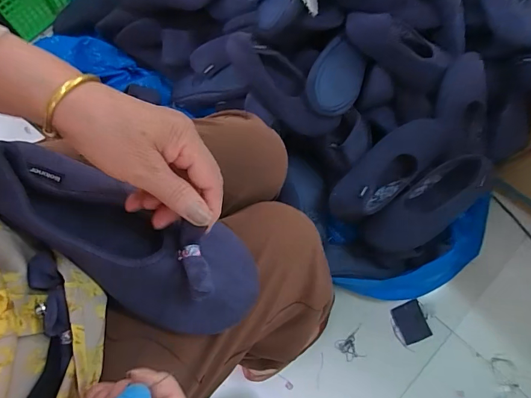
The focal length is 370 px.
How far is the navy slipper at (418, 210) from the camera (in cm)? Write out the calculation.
Edges: (371, 248), (489, 160)
Actual size across the line of sight ≈ 27.5 cm
Size in the image = sqrt((489 - 371)^2 + (248 - 160)^2) = 147 px
Distance = focal length * actual size / size in the image = 370 * 27.5 / 147 = 69.2 cm
